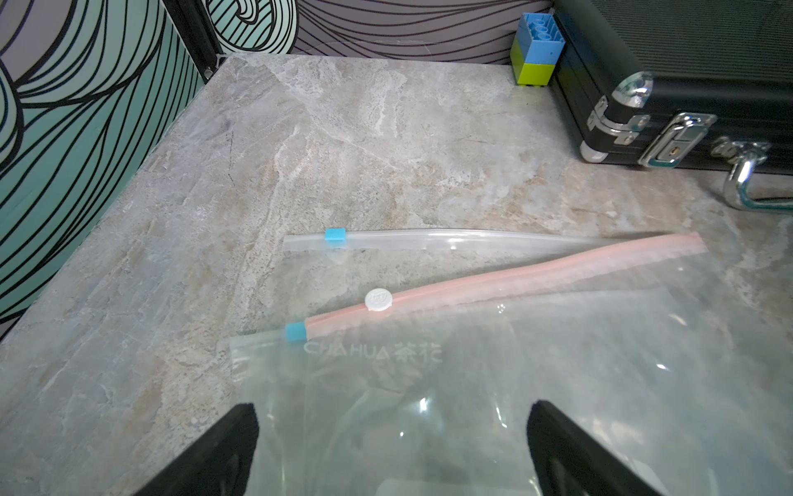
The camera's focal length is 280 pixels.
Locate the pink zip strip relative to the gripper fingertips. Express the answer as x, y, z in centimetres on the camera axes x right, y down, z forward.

(9.1, -3.4, 9.1)

